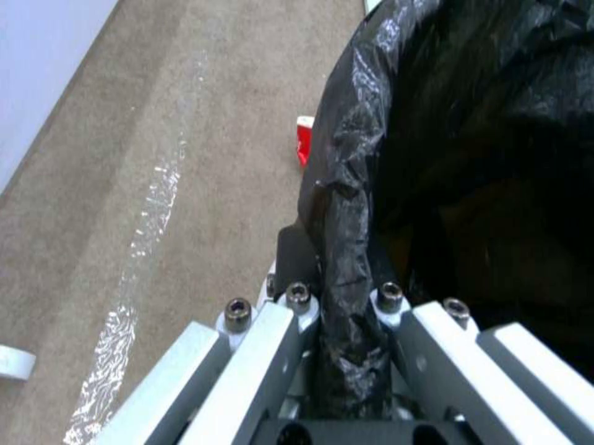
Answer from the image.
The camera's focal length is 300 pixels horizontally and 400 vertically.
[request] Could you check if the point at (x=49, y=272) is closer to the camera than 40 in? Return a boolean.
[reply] True
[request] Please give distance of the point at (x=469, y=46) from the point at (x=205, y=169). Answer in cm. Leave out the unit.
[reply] 53.3
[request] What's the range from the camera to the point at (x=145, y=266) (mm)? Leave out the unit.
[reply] 509
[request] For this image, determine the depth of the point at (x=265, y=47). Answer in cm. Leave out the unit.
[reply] 78.2
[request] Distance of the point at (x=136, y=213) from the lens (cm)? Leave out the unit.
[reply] 54.1
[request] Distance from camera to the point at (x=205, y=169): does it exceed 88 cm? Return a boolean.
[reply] False
